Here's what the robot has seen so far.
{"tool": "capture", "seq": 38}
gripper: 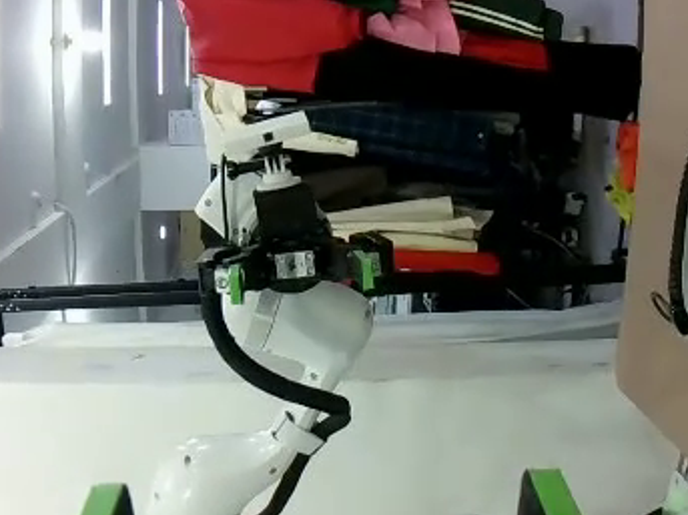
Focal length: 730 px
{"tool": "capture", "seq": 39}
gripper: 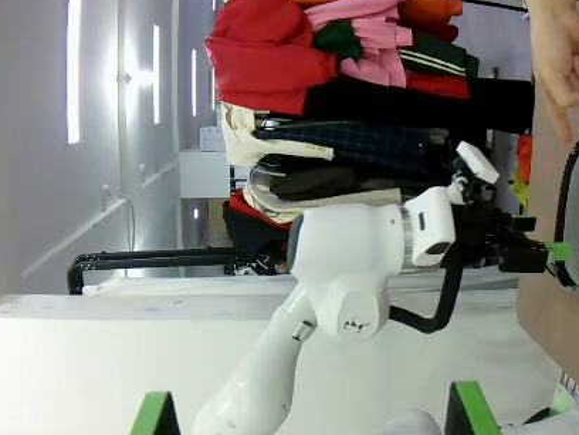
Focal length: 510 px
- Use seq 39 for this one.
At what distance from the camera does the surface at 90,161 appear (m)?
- Approx. 3.25 metres.
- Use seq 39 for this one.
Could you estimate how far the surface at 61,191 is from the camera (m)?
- Approx. 2.81 metres.
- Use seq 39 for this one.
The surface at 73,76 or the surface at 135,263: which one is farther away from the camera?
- The surface at 73,76.
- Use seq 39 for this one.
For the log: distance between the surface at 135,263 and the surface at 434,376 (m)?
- Approx. 1.32 metres.
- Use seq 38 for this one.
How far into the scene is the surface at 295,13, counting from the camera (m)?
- Approx. 1.63 metres.
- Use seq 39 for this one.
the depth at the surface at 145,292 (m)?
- Approx. 2.19 metres.
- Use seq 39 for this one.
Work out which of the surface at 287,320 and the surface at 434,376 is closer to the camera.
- The surface at 287,320.
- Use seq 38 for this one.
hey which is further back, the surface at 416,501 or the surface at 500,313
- The surface at 500,313.
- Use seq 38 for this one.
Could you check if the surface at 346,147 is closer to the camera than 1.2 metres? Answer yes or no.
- No.
